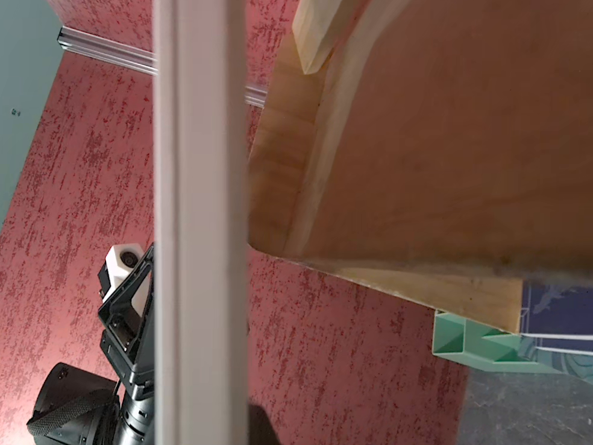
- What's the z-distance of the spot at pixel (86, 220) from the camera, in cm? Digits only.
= 77.7
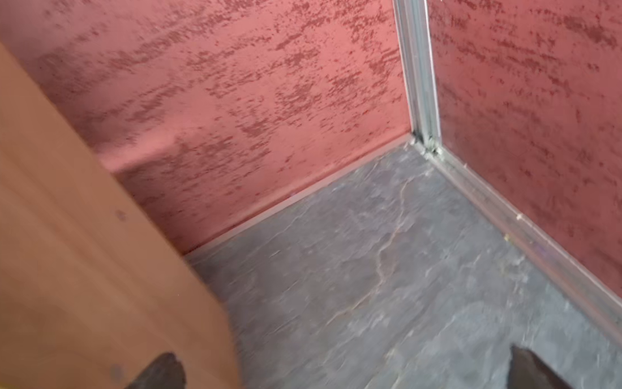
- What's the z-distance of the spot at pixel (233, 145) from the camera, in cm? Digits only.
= 51.3
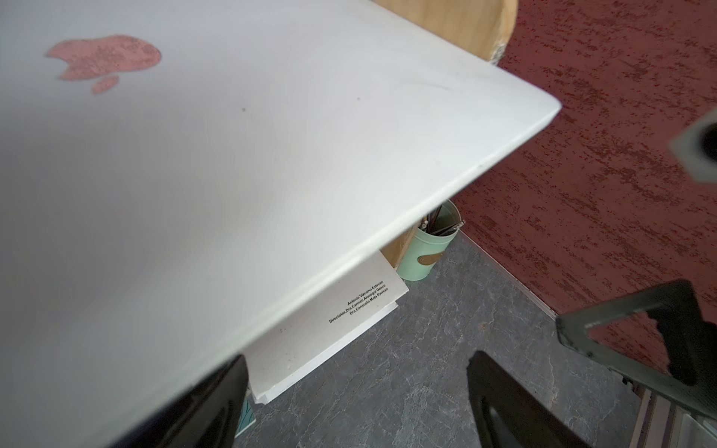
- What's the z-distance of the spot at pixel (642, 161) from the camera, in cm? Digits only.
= 38.9
